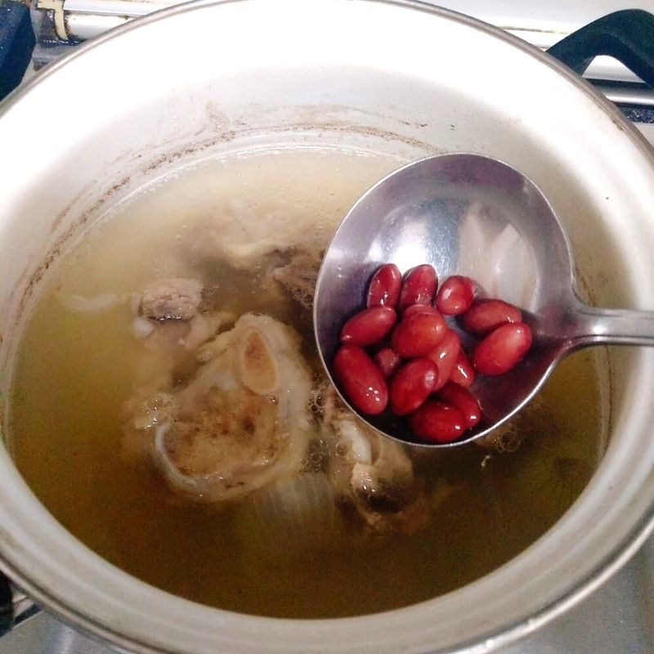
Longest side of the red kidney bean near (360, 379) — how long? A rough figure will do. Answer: 22 mm
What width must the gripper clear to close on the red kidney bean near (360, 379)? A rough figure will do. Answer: 12 mm
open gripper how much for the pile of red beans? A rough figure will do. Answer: 58 mm
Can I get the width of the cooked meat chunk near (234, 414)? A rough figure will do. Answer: 61 mm
